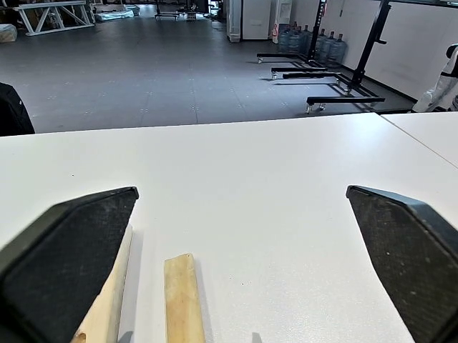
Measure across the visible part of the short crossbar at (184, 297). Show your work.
Physical size ~ 2.7 cm
Edges: (165, 299), (198, 297)
Apparent size = sqrt((198 - 165)**2 + (299 - 297)**2) = 33 px
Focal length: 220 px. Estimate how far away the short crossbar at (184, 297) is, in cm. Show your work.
Distance = focal length * physical size / apparent size = 220 * 2.7 / 33 = 18.0 cm
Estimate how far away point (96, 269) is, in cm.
7.4
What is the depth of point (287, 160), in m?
0.34
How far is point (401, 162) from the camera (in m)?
0.34
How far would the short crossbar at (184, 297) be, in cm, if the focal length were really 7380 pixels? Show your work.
Distance = focal length * physical size / apparent size = 7380 * 2.7 / 33 = 603.8 cm
